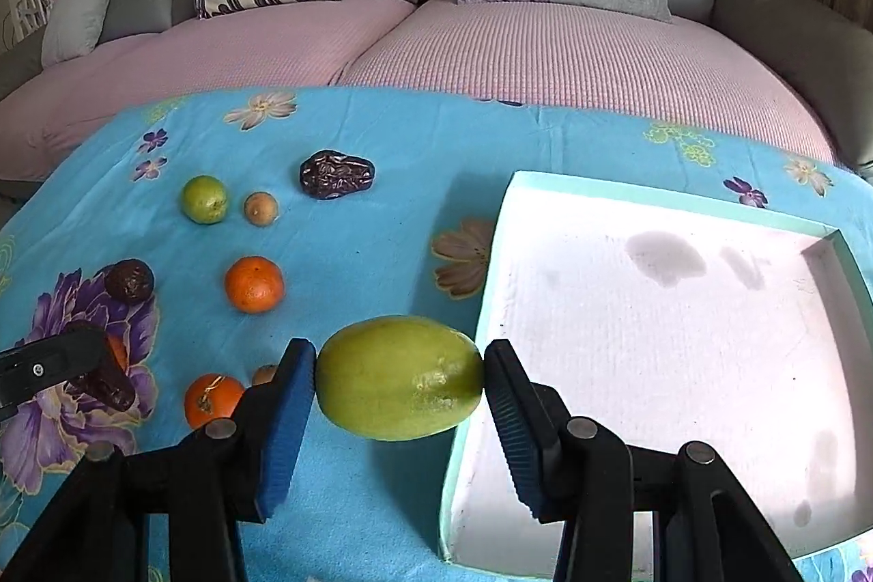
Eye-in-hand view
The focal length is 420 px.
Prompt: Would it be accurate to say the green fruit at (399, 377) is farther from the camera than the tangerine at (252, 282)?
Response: no

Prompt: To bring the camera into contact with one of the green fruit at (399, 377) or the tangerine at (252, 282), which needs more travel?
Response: the tangerine

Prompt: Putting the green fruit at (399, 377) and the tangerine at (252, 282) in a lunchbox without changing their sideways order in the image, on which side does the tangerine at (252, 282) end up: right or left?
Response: left

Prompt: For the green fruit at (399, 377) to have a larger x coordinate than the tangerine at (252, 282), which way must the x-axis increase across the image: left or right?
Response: right

